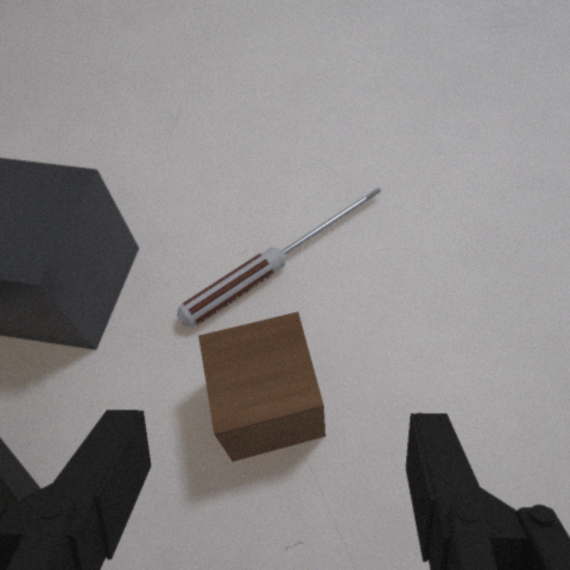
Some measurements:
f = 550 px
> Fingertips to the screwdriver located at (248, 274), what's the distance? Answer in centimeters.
The fingertips are 11.9 cm from the screwdriver located at (248, 274).
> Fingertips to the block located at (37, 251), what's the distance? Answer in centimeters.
The fingertips are 12.6 cm from the block located at (37, 251).
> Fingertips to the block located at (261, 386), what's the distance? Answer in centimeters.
The fingertips are 5.1 cm from the block located at (261, 386).
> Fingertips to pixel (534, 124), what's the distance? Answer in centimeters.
The fingertips are 25.8 cm from pixel (534, 124).
